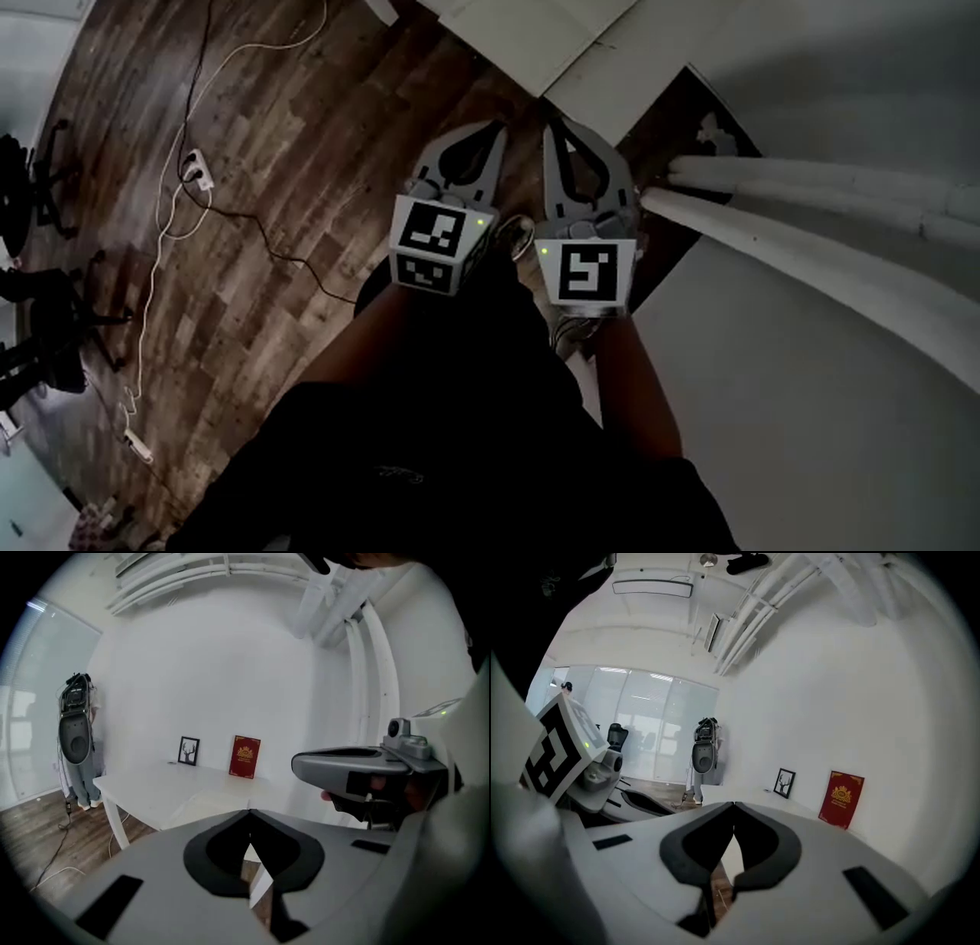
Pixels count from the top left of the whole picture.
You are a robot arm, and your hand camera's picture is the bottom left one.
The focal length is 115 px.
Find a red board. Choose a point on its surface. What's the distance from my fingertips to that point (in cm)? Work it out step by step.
Where the fingertips would meet: pixel (254, 803), depth ≈ 11.0 cm
Red board: pixel (244, 757), depth ≈ 76.0 cm
Ahead = object depth - fingertip depth = 76.0 - 11.0 = 65.0 cm
Right of the fingertips ≈ -1.7 cm
Down from the fingertips ≈ -0.9 cm
Distance = sqrt(ahead^2 + right^2 + down^2) = sqrt(65.0^2 + (-1.7)^2 + (-0.9)^2) = 65.0 cm
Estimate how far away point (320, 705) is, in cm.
73.7
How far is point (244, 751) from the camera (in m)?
0.758
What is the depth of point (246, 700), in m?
0.771
